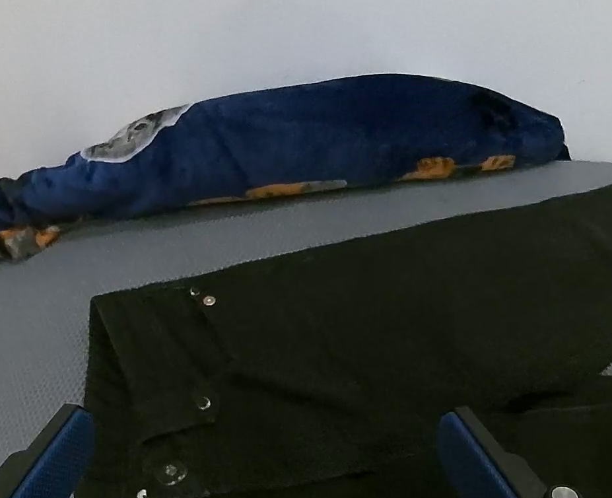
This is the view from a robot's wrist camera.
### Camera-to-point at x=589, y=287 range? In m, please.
0.315

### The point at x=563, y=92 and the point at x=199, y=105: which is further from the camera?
point at x=563, y=92

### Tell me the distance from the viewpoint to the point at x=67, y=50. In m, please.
0.387

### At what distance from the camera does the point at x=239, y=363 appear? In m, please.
0.262

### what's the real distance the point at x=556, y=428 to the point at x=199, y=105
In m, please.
0.433

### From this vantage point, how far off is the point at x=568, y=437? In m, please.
0.197

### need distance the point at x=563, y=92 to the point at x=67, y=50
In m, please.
0.709

